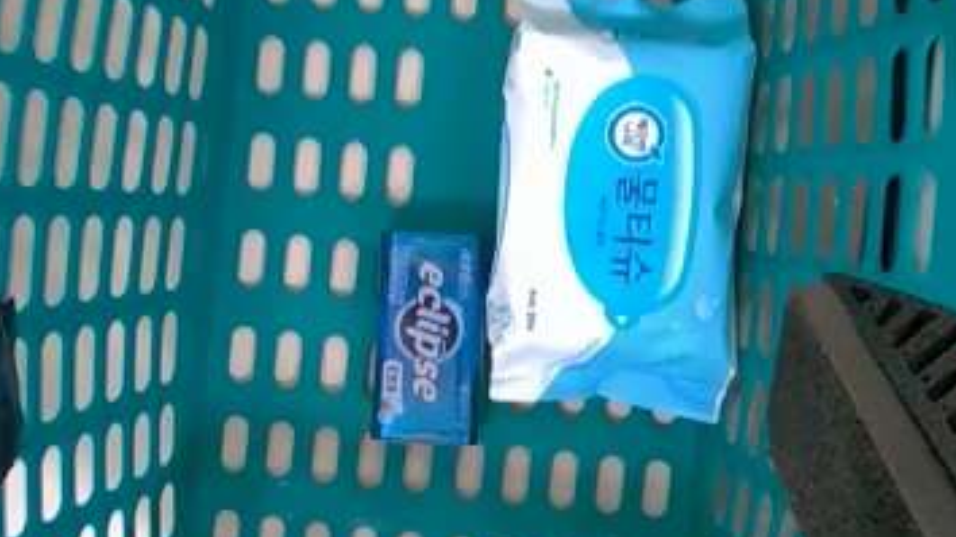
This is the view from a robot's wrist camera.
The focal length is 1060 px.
Depth reading at the small dark-blue box seen at (428,352) (cm)?

38.1

Estimate the small dark-blue box seen at (428,352)'s real width, not how big it looks in the image. [cm]

3.7

Determine the length of the small dark-blue box seen at (428,352). [cm]

7.5

